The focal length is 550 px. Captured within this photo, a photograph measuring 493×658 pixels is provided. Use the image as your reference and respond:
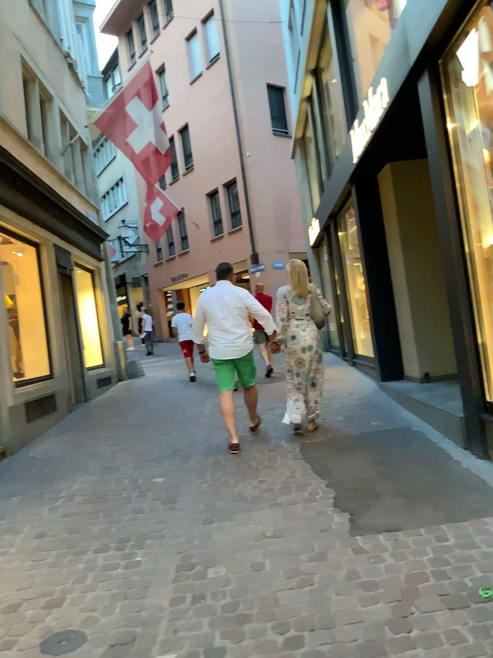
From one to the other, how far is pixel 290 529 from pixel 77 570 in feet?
3.95

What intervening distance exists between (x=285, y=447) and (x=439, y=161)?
2.68 m

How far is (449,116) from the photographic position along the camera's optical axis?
12.8 ft

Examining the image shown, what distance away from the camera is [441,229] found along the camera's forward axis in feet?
12.8

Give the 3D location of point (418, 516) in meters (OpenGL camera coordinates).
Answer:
(0.97, -1.09, -3.07)

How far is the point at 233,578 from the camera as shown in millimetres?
2699

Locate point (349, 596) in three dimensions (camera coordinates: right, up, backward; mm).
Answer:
(456, -1202, -2393)

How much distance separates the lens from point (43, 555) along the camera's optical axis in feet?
10.6

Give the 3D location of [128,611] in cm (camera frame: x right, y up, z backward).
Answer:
(-54, -135, -254)

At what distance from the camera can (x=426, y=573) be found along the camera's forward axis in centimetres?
247

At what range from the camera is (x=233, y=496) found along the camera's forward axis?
3863 mm

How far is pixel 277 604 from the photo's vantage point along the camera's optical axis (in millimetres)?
2422

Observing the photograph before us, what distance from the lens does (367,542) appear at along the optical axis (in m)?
2.85

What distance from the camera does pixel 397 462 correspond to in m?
4.02

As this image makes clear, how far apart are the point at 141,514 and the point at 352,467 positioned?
1560 millimetres
